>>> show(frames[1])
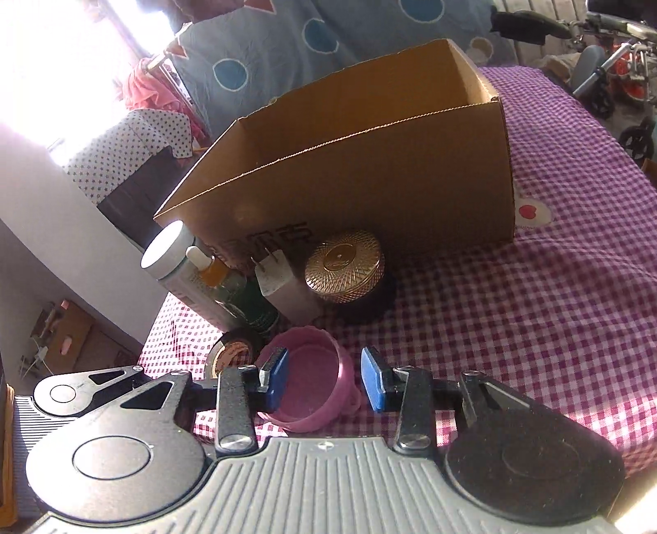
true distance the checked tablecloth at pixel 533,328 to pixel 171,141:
1.43 meters
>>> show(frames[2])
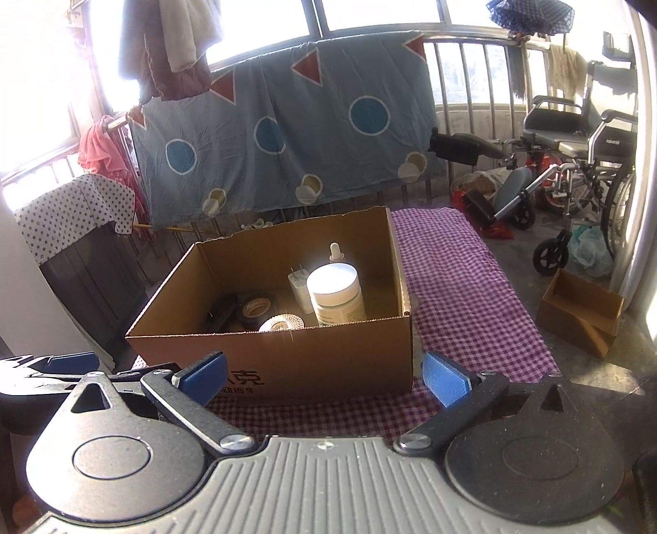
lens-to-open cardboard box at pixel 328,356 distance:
0.26 meters
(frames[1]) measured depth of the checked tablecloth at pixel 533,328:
0.15 meters
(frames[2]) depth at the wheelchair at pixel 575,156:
0.73 meters
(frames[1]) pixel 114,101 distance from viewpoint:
1.35 meters
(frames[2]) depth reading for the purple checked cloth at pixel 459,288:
0.39 meters
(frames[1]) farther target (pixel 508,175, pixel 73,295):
Pixel 73,295
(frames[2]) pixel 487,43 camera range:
1.08 meters
